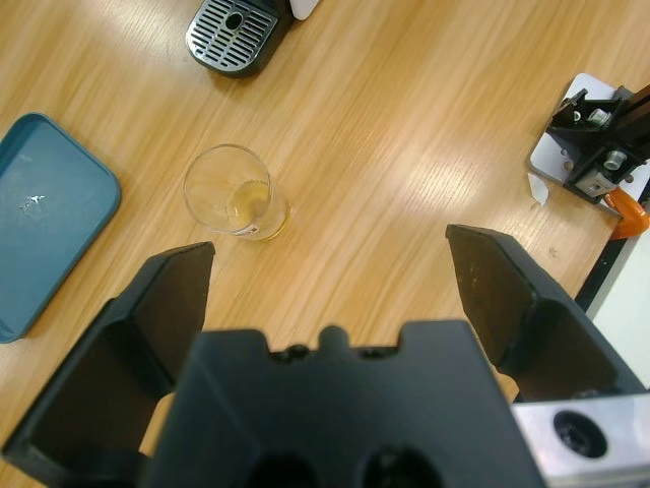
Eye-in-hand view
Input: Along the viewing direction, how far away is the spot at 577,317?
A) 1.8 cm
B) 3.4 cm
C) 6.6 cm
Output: C) 6.6 cm
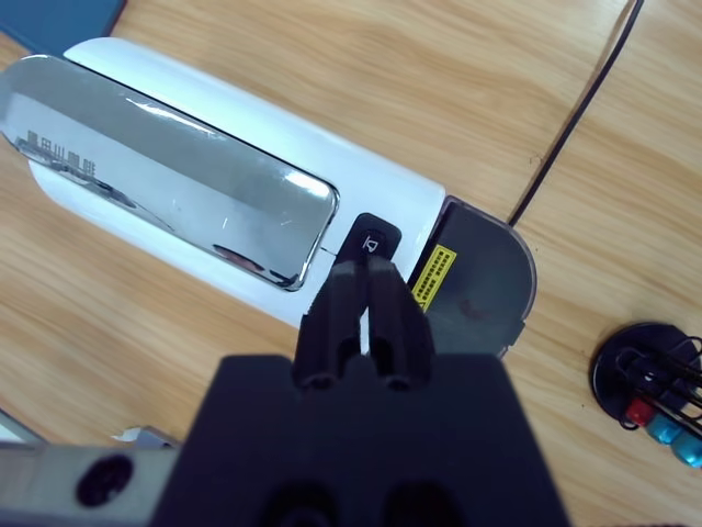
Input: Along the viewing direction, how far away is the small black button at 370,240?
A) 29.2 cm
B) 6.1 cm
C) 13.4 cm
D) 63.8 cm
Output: C) 13.4 cm
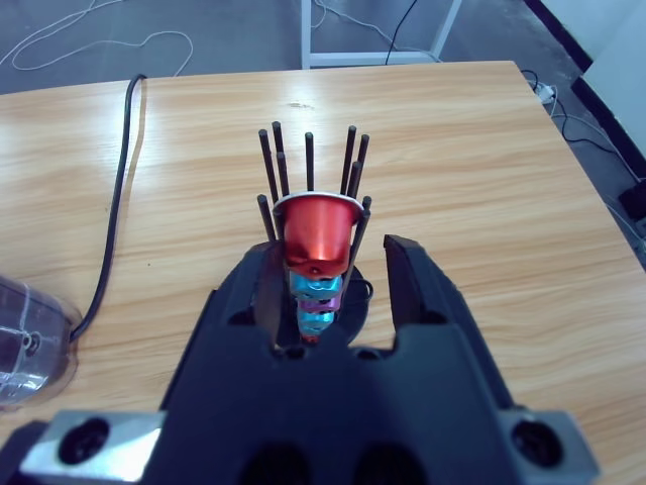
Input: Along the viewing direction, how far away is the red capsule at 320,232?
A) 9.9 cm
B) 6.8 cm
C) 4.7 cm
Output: A) 9.9 cm
